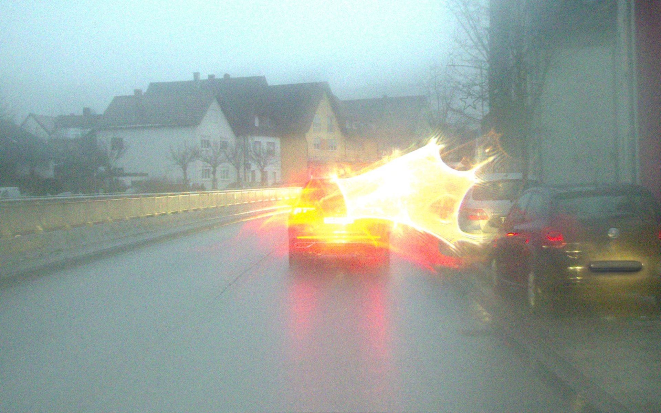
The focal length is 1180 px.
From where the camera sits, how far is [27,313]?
1352 cm

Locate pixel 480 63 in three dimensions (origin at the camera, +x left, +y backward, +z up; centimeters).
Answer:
(-235, -1818, 213)

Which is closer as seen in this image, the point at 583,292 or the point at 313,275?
the point at 583,292

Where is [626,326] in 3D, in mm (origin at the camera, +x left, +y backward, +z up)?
(-3097, -12247, -1277)

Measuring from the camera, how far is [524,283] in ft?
41.6

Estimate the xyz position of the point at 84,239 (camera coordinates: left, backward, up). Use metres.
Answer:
(4.97, -24.03, -0.75)

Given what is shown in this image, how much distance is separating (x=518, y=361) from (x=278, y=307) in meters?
4.44

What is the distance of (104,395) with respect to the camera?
8.53 m

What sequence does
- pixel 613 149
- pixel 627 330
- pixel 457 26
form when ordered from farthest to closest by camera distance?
1. pixel 613 149
2. pixel 457 26
3. pixel 627 330

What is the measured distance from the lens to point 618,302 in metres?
12.4

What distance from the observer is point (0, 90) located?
250 feet

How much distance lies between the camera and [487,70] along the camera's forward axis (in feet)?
60.8

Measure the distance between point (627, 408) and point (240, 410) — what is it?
8.68 ft

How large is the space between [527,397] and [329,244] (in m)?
11.5

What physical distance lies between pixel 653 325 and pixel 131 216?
19298 millimetres

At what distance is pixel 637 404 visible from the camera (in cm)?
811

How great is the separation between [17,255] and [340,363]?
10.9 m

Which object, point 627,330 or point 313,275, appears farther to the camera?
point 313,275

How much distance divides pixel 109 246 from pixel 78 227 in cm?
91

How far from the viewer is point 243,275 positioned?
62.5 feet

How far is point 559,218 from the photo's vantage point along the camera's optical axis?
12653 mm

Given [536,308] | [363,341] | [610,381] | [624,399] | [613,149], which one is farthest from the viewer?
[613,149]

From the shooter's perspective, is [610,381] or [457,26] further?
[457,26]
